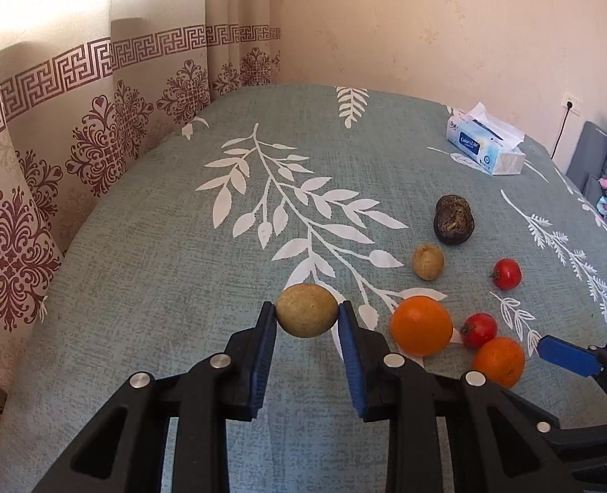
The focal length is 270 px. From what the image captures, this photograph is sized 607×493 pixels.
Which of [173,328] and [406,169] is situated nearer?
[173,328]

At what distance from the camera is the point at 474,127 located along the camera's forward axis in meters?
0.354

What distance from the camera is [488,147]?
0.320m

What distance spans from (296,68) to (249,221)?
1.027 m

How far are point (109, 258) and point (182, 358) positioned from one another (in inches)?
4.22

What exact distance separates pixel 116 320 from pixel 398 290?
0.207 metres

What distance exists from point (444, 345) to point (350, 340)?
9.9cm

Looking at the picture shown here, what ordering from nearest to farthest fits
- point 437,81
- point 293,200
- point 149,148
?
point 293,200 → point 149,148 → point 437,81

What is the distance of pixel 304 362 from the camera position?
15.7cm

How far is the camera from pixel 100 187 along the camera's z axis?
269mm

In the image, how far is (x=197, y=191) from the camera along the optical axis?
25.8 centimetres

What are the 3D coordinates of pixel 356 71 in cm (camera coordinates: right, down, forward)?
(22.0, -72.6, 95.0)

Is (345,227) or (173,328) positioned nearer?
(173,328)

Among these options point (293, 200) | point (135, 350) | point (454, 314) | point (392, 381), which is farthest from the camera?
point (293, 200)

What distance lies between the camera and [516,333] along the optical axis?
0.165 metres

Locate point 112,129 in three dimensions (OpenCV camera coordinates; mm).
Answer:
(-230, -139, 245)

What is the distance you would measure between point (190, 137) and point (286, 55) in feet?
2.850

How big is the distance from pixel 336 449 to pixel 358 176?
26.5 cm

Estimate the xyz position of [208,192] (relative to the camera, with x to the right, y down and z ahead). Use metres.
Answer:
(-0.095, -0.053, 0.258)

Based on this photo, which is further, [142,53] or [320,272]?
[142,53]

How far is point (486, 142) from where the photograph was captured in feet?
1.061

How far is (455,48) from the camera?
2.588 ft

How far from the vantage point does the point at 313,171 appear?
300 mm
